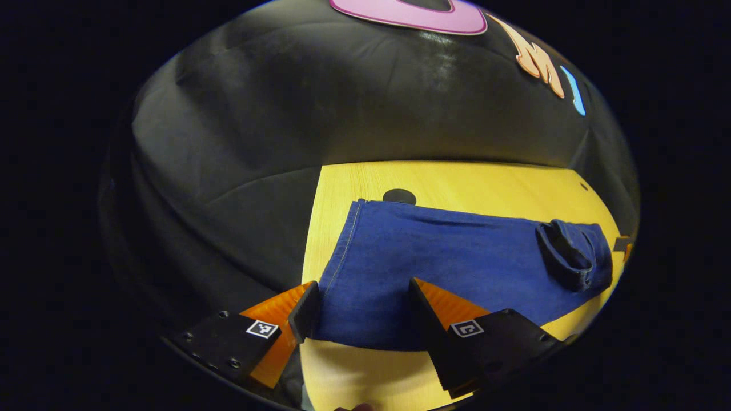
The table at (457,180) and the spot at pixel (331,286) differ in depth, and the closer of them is the spot at pixel (331,286).
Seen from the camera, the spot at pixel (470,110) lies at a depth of 11 in.
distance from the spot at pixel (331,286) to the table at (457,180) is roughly 12 in
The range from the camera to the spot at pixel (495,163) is 15 in.
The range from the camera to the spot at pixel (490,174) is 13 in.
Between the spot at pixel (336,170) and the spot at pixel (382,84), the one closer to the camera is the spot at pixel (382,84).
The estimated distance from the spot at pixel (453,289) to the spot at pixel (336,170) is 13 in.
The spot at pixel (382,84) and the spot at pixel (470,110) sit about 7 in from each other.
